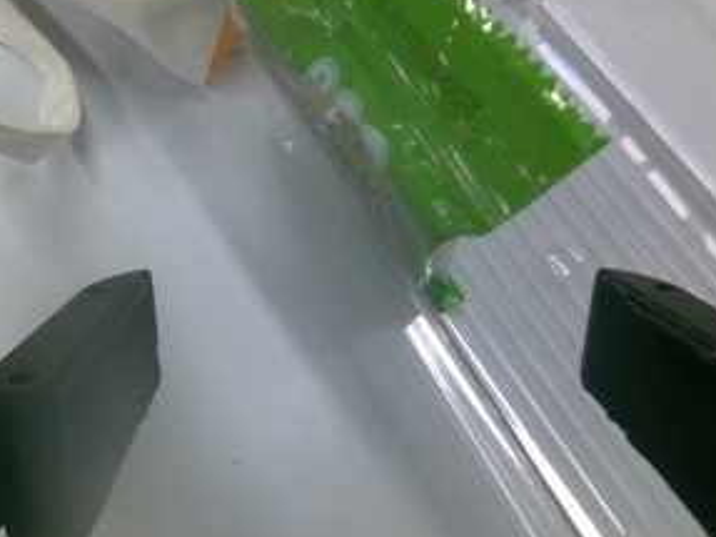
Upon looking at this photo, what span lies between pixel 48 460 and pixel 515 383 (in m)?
0.182

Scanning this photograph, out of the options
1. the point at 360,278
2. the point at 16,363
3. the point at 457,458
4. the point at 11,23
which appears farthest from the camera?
the point at 11,23

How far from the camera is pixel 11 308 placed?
0.734ft

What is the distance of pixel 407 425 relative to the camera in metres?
0.210

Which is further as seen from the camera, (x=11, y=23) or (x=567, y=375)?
(x=11, y=23)

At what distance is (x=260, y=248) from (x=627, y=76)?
0.188 m

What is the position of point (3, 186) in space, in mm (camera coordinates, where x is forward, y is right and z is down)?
(241, -166, -39)

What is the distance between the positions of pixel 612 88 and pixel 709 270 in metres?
0.092

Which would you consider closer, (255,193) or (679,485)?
(679,485)

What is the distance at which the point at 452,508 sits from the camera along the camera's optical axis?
0.659 feet

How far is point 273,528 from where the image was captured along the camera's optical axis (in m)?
0.198

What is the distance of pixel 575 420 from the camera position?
0.689ft

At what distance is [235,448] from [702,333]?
0.171 metres

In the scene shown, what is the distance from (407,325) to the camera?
0.221m

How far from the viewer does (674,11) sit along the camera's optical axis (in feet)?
0.889

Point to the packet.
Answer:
[405, 103]

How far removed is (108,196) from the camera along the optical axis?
0.240 meters

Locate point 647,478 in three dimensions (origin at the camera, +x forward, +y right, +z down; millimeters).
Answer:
(204, 105, 76)
